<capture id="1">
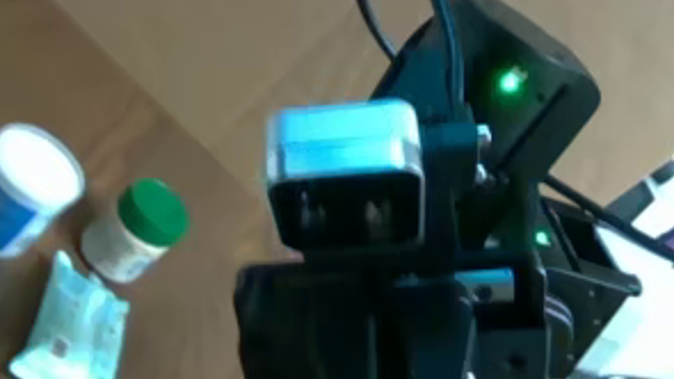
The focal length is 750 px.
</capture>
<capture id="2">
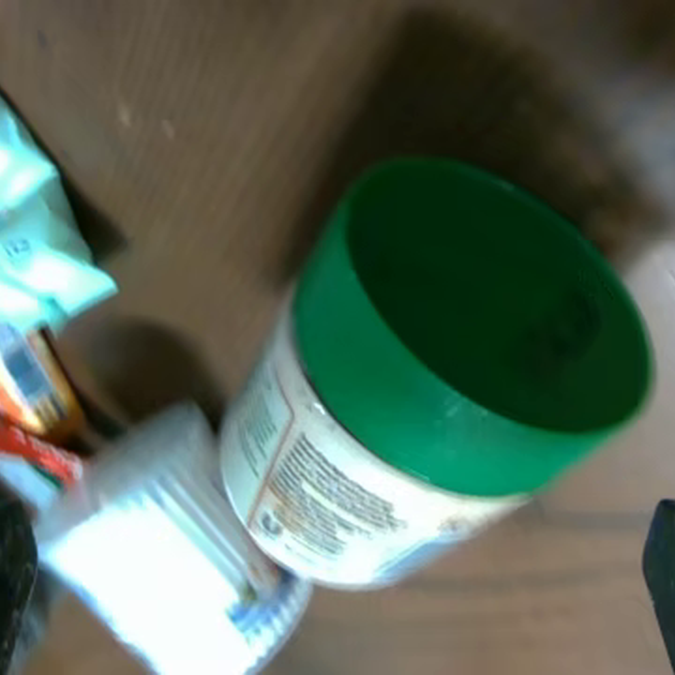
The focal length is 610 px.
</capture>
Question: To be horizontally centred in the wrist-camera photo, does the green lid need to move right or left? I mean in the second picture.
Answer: left

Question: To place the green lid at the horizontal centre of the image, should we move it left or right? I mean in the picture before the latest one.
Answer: right

